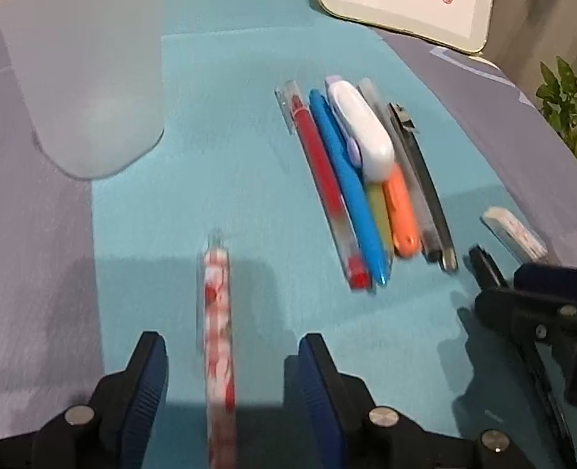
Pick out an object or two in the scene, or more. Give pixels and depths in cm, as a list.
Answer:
- red-and-white patterned pen [220,389]: 12.3 cm

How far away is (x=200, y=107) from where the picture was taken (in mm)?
216

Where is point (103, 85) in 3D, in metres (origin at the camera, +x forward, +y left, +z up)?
(0.136, 0.074, 0.063)

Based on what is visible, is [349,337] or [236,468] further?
[349,337]

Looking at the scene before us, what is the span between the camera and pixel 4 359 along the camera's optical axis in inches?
4.46

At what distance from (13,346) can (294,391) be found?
0.113m

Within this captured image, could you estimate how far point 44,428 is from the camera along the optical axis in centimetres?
6.3

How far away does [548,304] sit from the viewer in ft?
0.393

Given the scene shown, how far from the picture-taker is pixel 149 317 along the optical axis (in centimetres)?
13.9

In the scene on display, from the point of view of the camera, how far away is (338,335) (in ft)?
0.496

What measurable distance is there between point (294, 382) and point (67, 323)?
92mm

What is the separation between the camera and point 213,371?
0.127 meters

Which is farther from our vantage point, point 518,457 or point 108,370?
point 108,370

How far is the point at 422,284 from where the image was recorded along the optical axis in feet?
0.568

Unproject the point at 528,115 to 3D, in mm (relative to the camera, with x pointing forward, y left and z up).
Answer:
(307, -236, 114)

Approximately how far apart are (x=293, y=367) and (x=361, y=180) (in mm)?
100

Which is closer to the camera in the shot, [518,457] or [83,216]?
[518,457]

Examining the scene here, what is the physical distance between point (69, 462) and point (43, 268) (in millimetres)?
111
